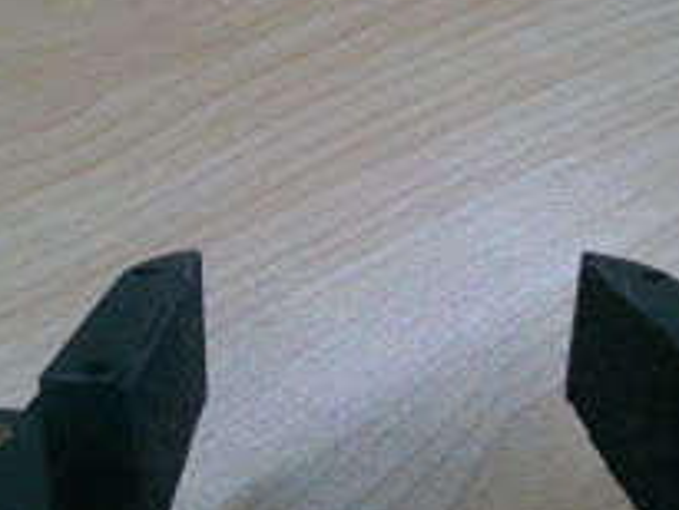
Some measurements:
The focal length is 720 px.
### Am I right that pixel (339,273) is closer to the camera than pixel (190,342), or not? (yes/no)
no

### Along the viewing direction, how far away is pixel (94,442)?
It's 7.0 cm away.

### What depth would a depth sensor at the camera report for pixel (389,187)?
Around 16.7 cm.

### is pixel (319,303) closer than 30 cm to the camera
(yes/no)
yes

### Guess how far pixel (246,372) is from the lens.
13.7 cm.

### Report the depth value at pixel (491,259).
Roughly 15.5 cm.

### How much distance lies between pixel (246,372) and pixel (389,187), point to point?
It's about 5.6 cm.

